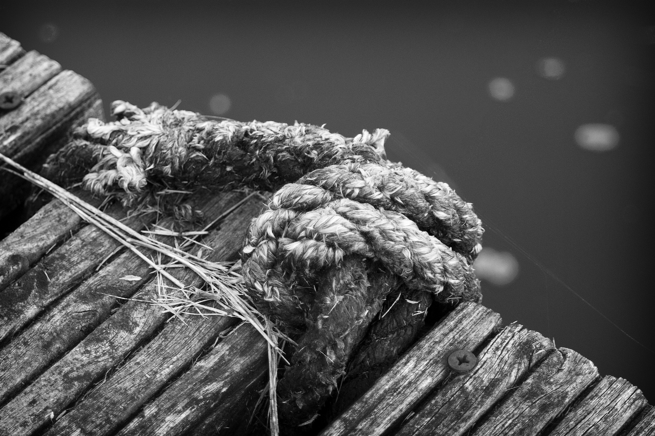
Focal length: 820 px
the rope loop near x=302, y=228 to the spot at pixel x=62, y=231 straight line (centimeters)	23
distance from camera to the spot at pixel x=62, y=231 (centimeters)	73
straight-line distance the spot at pixel x=134, y=347 to the spot at pixel x=302, y=271 (centimeters)	15
the rope loop camera depth (centimeters)	64
estimated depth of the spot at pixel x=317, y=333 (centimeters)	64
